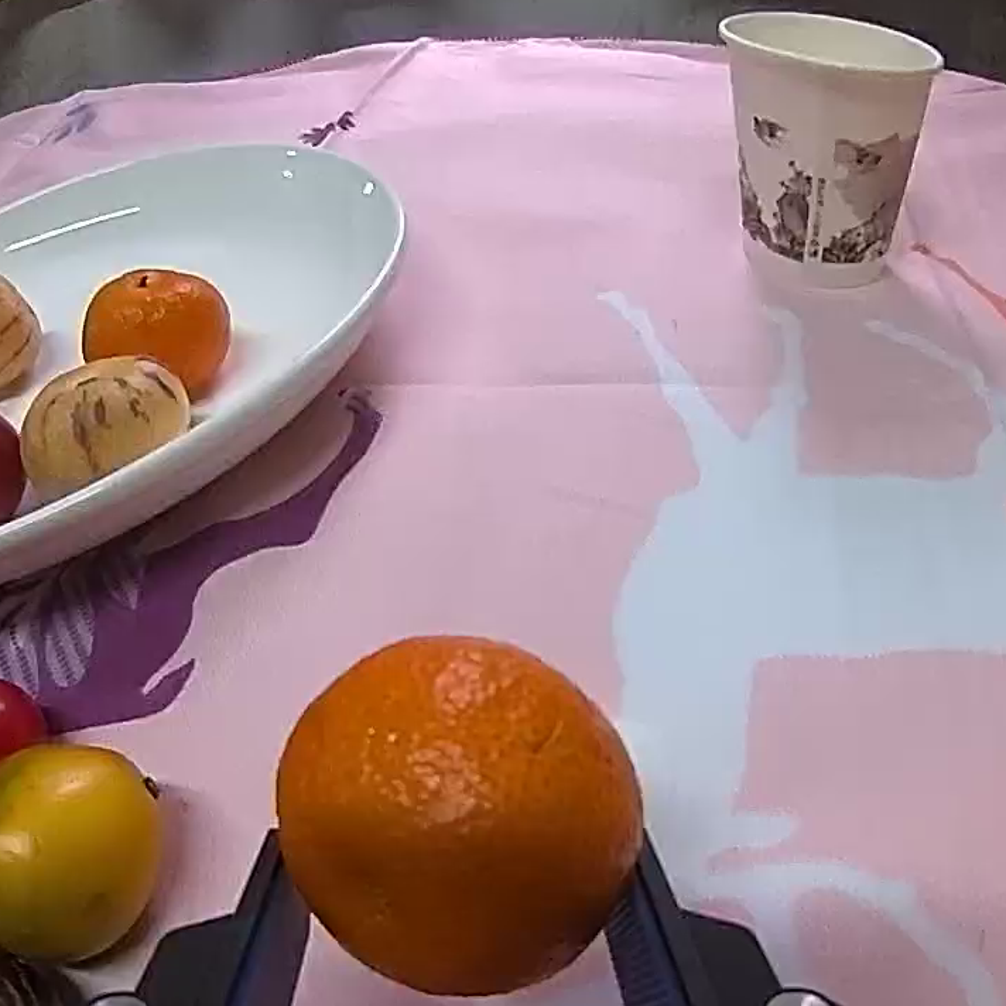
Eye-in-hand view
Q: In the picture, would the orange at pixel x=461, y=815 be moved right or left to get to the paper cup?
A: Right
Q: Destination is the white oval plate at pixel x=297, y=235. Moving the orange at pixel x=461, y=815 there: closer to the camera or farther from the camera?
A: Farther
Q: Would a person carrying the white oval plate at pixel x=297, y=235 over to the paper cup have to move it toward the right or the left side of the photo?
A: Right
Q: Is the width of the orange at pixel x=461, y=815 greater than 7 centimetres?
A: No
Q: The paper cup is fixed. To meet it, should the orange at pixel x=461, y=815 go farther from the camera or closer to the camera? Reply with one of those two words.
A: Farther
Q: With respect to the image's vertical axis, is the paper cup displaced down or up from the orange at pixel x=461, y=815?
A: Up
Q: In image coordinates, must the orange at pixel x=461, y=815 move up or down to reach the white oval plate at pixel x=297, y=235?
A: Up
